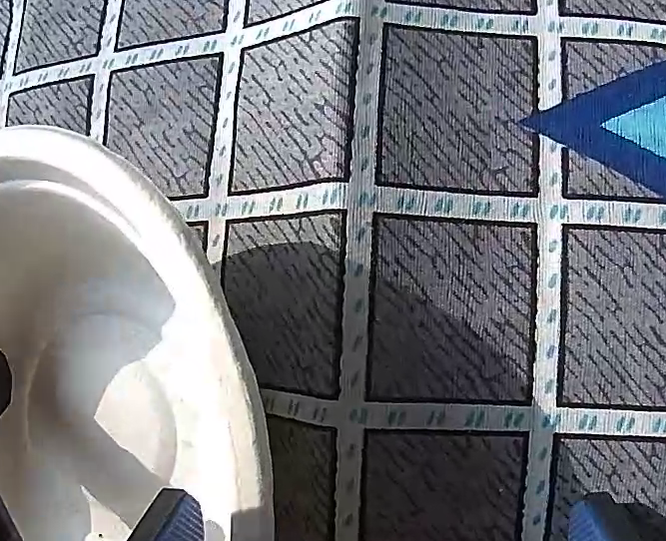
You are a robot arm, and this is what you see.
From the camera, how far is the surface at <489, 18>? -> 13.9 centimetres
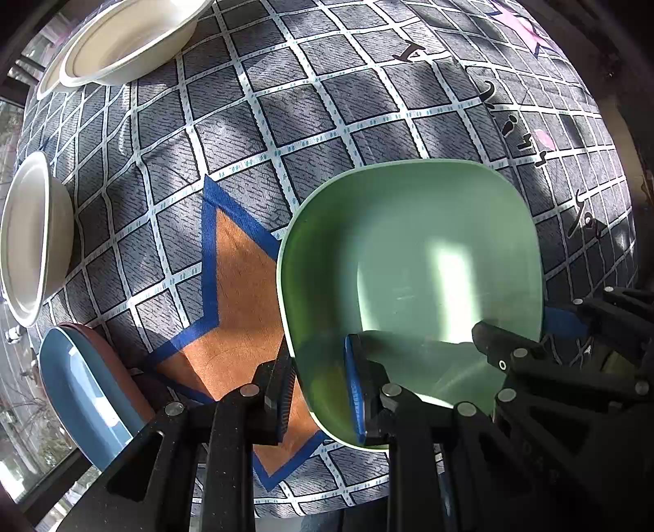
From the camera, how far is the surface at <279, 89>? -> 12.8 centimetres
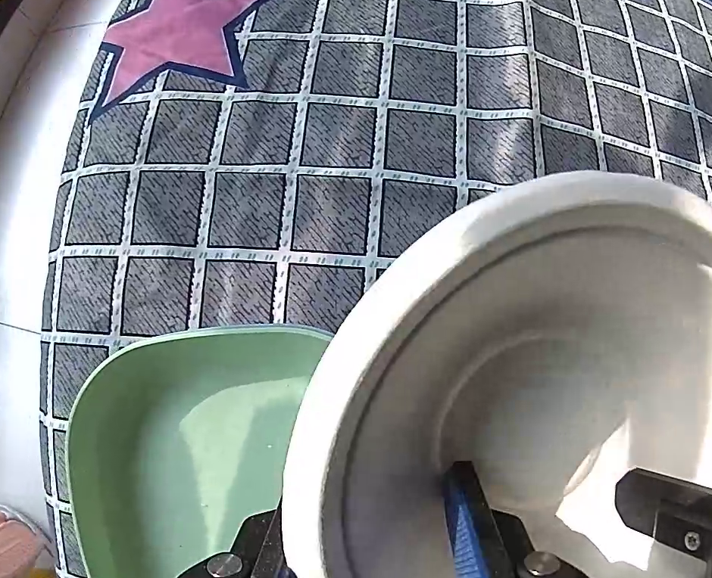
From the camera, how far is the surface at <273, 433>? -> 18.3 centimetres
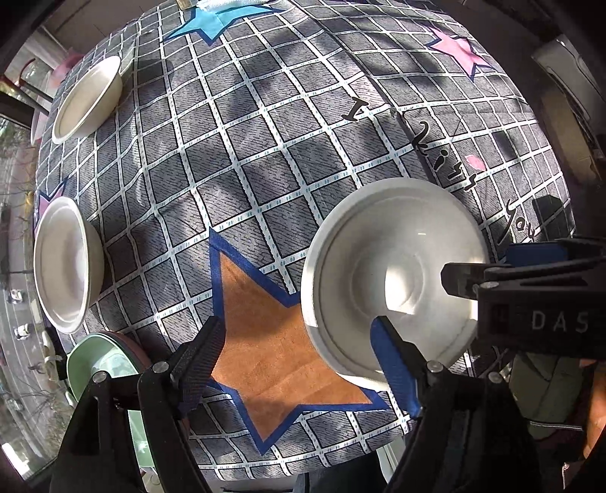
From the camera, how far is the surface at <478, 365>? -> 16.9 centimetres
